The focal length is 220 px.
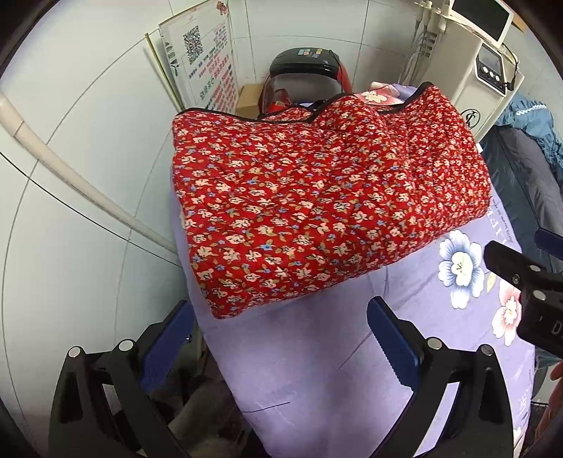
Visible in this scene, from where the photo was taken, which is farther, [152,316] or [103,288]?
[152,316]

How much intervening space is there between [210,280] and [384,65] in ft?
4.887

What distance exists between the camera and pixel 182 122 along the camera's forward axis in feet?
0.783

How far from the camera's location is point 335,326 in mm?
296

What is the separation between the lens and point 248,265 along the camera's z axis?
0.206 metres

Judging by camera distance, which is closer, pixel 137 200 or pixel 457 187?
pixel 457 187

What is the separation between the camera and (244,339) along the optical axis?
30.0cm

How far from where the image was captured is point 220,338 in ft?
0.999

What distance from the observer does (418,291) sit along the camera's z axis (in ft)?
1.000

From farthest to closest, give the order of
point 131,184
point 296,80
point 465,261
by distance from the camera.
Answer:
point 296,80 → point 131,184 → point 465,261

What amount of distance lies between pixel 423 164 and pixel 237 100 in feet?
4.024

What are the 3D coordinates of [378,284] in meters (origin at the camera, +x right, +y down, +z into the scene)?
(0.153, 0.072, 0.312)

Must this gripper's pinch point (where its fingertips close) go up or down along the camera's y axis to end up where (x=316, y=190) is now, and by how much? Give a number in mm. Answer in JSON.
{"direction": "up", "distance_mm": 91}

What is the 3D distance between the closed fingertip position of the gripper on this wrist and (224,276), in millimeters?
90

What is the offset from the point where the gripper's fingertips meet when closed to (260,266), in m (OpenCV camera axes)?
(-0.020, -0.008, 0.079)

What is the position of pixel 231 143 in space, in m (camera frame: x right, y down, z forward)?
(-0.062, -0.119, 0.249)

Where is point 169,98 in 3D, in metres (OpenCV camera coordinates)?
(-0.352, -0.441, 0.513)

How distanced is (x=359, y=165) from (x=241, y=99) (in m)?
1.201

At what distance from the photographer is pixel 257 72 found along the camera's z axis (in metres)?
1.102

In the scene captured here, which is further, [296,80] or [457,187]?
[296,80]

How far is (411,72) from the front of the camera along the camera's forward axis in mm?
650

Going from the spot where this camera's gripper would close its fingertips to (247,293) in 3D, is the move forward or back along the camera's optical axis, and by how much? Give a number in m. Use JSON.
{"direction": "forward", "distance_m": 0.083}

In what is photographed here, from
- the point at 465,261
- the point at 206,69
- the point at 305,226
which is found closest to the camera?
the point at 305,226

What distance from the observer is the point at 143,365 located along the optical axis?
6.0 centimetres

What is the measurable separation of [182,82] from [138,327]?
76.0cm

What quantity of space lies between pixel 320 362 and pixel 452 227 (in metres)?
0.298

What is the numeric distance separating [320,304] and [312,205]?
154mm
